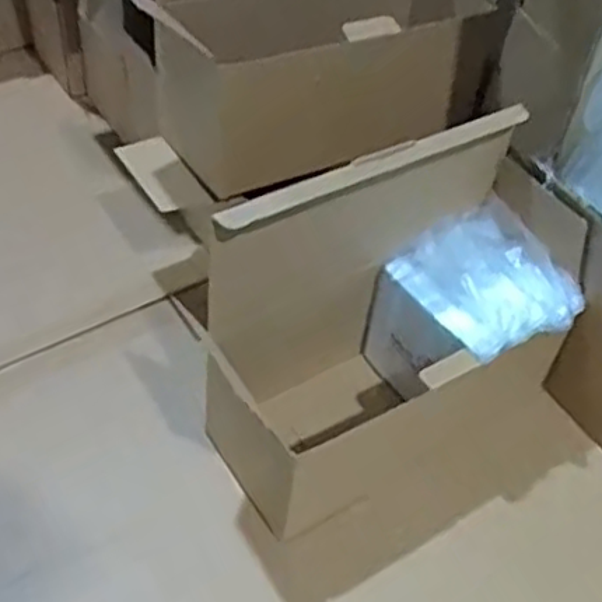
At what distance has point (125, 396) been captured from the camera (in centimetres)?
54.7

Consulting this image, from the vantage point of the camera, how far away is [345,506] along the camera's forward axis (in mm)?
512

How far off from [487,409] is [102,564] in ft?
0.85

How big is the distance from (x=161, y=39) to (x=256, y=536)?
0.31 m

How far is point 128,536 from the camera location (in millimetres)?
494

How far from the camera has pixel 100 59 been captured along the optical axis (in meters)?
0.71

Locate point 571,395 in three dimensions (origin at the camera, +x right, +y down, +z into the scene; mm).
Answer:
(182, 63, 554)

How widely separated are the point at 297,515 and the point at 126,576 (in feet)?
0.34

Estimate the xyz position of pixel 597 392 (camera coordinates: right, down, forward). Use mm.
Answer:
(190, 59, 530)

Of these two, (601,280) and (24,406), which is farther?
(24,406)

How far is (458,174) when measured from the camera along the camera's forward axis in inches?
19.84

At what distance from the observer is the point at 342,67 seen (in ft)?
1.72

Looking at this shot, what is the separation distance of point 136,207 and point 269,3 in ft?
0.70

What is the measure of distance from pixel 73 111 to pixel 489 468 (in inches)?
19.08

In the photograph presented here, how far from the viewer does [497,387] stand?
1.830ft

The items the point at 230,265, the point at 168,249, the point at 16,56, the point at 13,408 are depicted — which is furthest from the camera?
the point at 16,56

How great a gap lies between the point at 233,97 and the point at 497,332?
21.3cm

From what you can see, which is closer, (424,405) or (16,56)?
(424,405)

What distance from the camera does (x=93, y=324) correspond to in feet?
1.92

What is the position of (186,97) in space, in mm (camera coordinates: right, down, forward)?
(-71, -127, 507)

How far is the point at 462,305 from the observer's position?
0.49 m

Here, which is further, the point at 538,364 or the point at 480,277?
the point at 538,364

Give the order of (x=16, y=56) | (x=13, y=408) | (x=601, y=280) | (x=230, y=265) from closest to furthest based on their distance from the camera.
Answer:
(x=230, y=265), (x=601, y=280), (x=13, y=408), (x=16, y=56)
